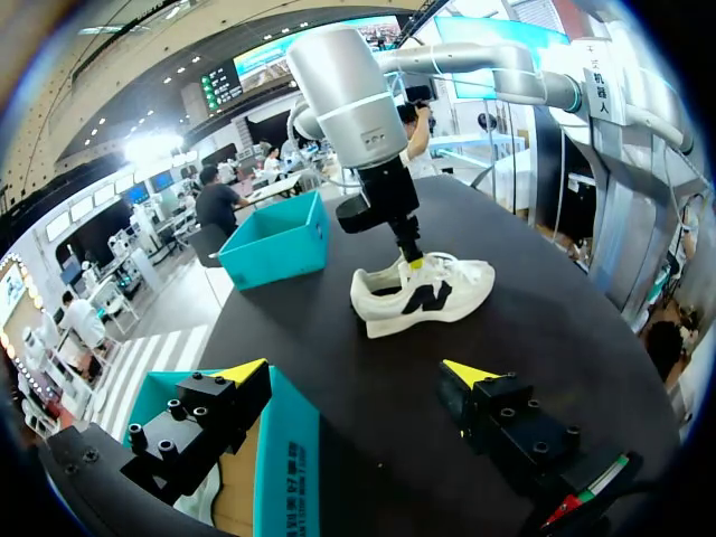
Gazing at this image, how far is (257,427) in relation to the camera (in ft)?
1.022

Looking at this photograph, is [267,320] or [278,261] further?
[278,261]

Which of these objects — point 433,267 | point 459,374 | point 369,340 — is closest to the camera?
point 459,374

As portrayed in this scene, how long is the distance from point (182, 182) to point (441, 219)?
281.67 inches

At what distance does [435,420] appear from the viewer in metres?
0.276

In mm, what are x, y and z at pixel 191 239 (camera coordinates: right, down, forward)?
(-1389, -288, 1646)

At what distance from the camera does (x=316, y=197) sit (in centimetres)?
79.9

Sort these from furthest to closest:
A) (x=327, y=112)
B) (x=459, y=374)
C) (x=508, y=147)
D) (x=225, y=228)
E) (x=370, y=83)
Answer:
1. (x=508, y=147)
2. (x=225, y=228)
3. (x=327, y=112)
4. (x=370, y=83)
5. (x=459, y=374)

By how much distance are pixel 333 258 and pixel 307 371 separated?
1.212 ft

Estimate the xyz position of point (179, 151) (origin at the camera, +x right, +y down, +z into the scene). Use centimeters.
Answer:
(-535.5, -372.0, 497.7)

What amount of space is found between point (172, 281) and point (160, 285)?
1.384 feet

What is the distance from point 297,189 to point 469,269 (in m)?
2.448

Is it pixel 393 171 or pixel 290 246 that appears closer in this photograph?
pixel 393 171

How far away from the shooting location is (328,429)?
0.303 meters

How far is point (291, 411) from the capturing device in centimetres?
25.0

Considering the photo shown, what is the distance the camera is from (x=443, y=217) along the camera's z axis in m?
0.738

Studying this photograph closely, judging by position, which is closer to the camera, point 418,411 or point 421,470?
point 421,470

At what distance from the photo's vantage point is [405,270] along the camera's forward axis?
1.260ft

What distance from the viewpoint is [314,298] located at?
57.0cm

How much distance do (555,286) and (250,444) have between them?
669 mm

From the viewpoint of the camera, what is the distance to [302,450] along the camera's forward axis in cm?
23.4

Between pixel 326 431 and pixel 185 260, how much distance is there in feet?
15.608

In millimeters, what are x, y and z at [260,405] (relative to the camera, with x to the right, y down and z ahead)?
(-44, 61, 90)
